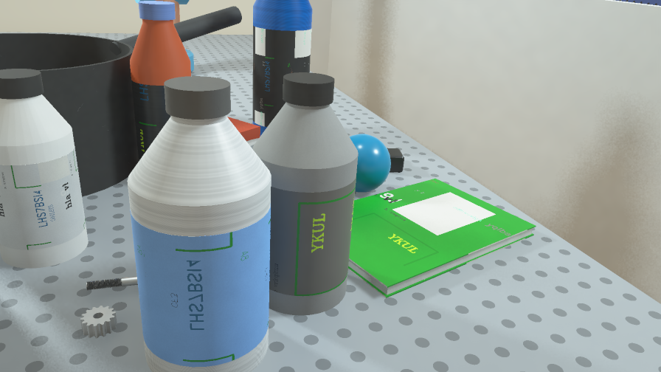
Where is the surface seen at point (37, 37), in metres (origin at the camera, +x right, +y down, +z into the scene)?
(-0.316, -0.161, 0.565)

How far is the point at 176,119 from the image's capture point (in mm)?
240

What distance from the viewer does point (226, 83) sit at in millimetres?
247

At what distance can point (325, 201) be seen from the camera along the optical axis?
30.5 cm

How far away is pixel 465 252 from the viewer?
401 mm

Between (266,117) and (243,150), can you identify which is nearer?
(243,150)

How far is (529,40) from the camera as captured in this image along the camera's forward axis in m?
0.775

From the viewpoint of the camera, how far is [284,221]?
1.012 feet

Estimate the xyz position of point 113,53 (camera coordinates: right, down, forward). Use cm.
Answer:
(-23.1, -14.1, 55.8)

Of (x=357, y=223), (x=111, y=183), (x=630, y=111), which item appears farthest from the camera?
(x=630, y=111)

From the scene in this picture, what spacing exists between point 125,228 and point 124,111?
0.126 metres

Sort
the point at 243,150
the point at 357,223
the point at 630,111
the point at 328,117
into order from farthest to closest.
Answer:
1. the point at 630,111
2. the point at 357,223
3. the point at 328,117
4. the point at 243,150

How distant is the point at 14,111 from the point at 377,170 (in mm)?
291

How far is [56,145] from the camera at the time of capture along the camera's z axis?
1.130 ft

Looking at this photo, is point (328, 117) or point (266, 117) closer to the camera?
point (328, 117)

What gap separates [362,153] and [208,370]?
26.3cm

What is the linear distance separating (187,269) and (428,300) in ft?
0.593

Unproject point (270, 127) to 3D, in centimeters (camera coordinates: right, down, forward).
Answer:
(-3.6, -3.5, 31.1)

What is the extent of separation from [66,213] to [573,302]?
360mm

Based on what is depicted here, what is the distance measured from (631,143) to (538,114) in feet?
0.521

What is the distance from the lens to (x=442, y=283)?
0.378 metres

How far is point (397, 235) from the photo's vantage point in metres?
0.419
